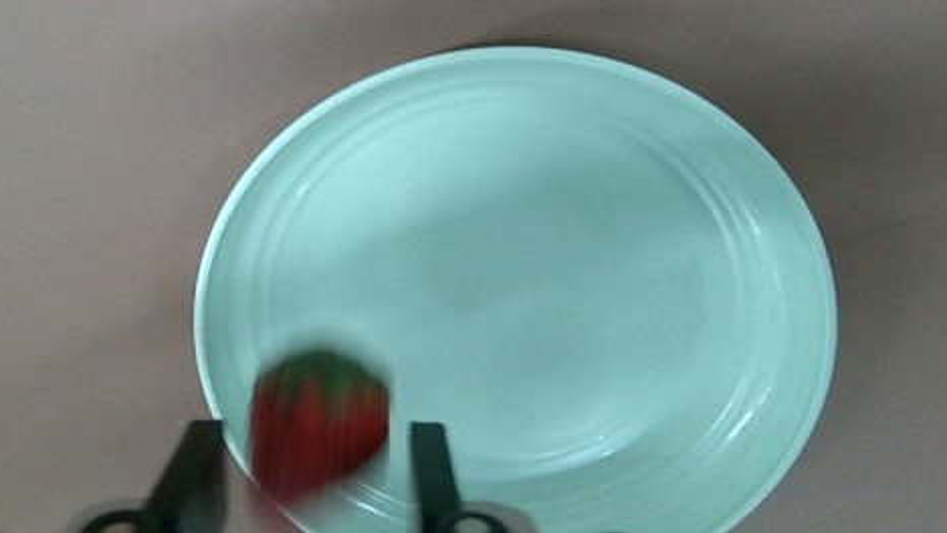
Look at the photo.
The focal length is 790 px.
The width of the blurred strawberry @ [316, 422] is 1.8 in.
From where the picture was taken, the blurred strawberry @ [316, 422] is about 9.1 in away.
